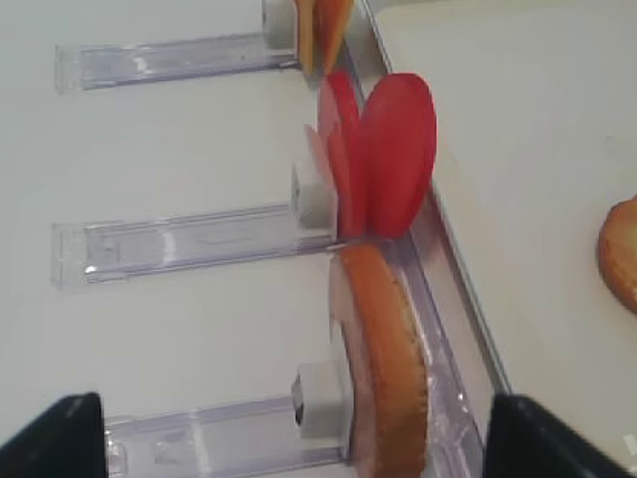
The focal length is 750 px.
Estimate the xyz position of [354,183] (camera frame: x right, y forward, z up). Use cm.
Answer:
(1.7, 36.0, 2.7)

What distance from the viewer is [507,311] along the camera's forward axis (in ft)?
1.233

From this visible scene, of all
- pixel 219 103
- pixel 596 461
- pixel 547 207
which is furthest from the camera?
pixel 219 103

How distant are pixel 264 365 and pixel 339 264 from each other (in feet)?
0.295

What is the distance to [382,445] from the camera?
0.273m

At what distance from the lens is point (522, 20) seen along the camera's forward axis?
519 millimetres

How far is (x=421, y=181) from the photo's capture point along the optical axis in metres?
0.356

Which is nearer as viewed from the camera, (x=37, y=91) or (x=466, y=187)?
(x=466, y=187)

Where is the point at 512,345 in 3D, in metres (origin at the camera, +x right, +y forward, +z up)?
(0.093, 0.363, -0.051)

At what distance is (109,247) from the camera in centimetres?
41.0

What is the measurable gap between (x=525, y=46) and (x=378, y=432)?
324 millimetres

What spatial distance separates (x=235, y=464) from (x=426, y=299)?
12.5 cm

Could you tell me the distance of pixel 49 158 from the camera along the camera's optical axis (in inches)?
17.81

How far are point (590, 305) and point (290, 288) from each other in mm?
150

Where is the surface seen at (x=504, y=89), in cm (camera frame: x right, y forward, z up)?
(11.6, 47.8, 9.3)

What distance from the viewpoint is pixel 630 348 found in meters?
0.363

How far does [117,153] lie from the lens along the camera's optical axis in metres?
0.454

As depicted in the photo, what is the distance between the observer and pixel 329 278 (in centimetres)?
33.4

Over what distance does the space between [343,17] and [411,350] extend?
9.45 inches

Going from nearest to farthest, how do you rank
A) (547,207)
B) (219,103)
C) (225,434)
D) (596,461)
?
1. (596,461)
2. (225,434)
3. (547,207)
4. (219,103)

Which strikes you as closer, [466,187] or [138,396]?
[138,396]

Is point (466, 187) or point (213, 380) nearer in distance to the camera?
point (213, 380)

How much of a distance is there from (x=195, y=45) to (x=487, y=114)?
203 mm
